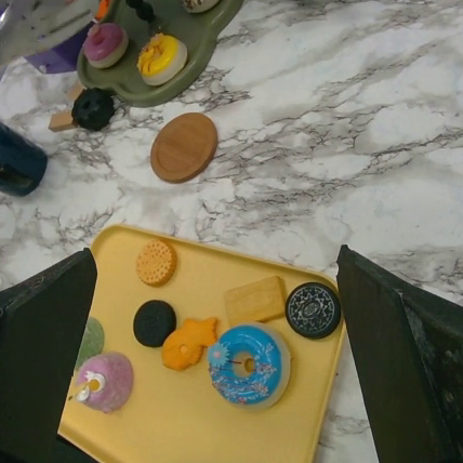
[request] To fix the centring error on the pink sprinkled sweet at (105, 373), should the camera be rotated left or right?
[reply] Left.
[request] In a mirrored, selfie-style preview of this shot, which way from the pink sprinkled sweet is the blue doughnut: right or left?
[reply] Left.
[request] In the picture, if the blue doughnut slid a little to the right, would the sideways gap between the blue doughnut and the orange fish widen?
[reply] Yes.
